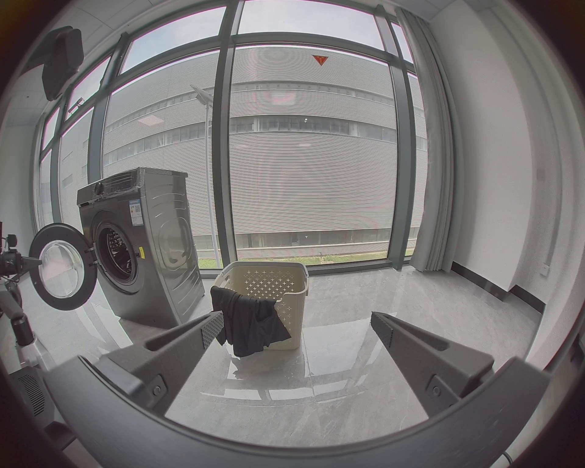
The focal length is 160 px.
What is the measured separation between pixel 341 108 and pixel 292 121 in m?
0.415

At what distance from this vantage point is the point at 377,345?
61.3cm

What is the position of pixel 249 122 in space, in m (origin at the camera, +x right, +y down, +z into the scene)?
(-0.312, -0.820, 0.992)

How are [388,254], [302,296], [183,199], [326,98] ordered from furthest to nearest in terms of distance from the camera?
[388,254]
[326,98]
[183,199]
[302,296]

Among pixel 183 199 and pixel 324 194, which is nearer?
pixel 183 199

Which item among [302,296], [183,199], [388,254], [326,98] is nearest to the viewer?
[302,296]

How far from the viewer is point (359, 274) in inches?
50.57

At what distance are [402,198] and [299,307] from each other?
4.152 ft

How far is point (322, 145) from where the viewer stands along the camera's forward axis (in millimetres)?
1099

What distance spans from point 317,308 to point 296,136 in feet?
3.933

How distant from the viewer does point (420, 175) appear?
3.603 feet

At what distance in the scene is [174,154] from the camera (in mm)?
975

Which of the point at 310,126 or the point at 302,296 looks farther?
the point at 310,126

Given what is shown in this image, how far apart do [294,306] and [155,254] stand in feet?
2.087

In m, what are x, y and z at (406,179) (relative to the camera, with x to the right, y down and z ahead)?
(0.958, -0.462, 1.118)

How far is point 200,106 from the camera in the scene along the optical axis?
89.8cm

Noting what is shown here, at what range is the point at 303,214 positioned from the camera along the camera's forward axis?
4.056 ft

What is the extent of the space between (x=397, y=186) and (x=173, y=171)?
5.497 ft

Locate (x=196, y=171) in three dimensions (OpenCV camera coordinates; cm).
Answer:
(-72.4, -47.5, 103.3)

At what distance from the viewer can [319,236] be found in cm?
130.6

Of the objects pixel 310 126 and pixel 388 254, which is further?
pixel 388 254

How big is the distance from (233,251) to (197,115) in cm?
111.0

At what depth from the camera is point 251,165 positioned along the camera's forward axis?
1.089 m
